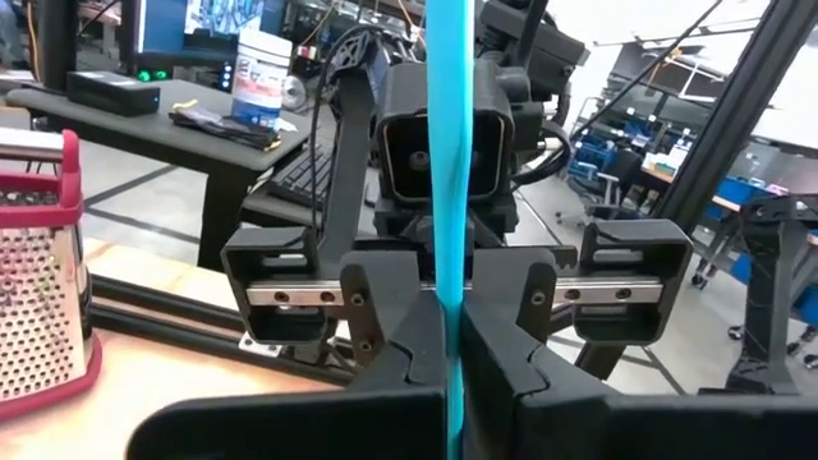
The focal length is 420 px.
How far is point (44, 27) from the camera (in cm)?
73.4
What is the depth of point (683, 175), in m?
0.44
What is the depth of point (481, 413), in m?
0.08
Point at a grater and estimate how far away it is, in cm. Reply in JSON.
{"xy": [49, 344], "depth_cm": 37.3}
